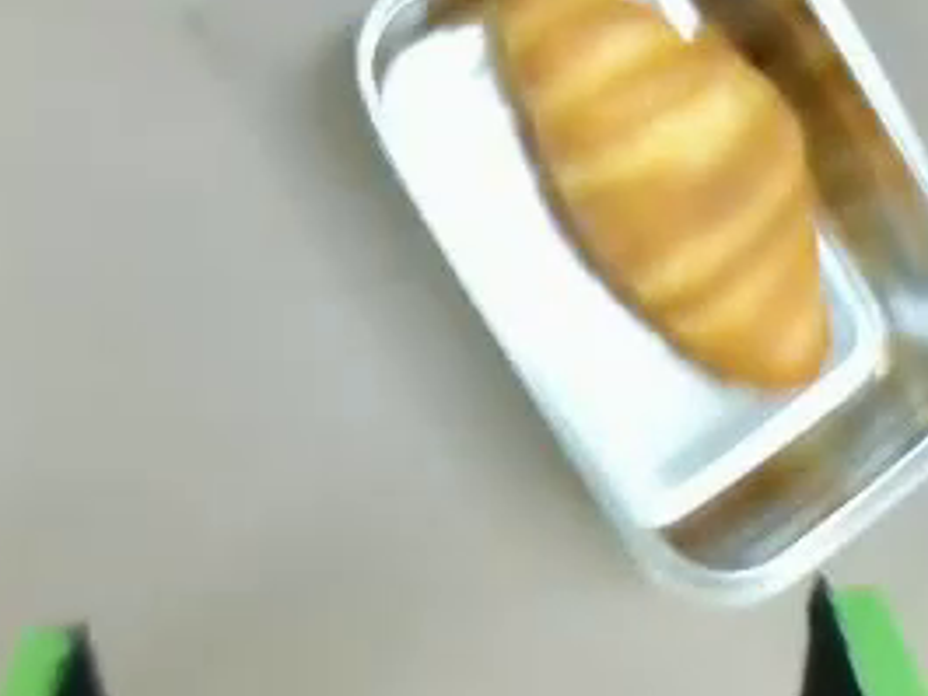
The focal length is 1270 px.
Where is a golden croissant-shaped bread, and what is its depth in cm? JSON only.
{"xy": [674, 152], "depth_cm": 34.0}
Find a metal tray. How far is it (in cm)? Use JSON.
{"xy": [726, 484], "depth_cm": 37.6}
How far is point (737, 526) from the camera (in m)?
0.355
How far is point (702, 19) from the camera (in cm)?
37.1
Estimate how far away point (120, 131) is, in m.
0.353
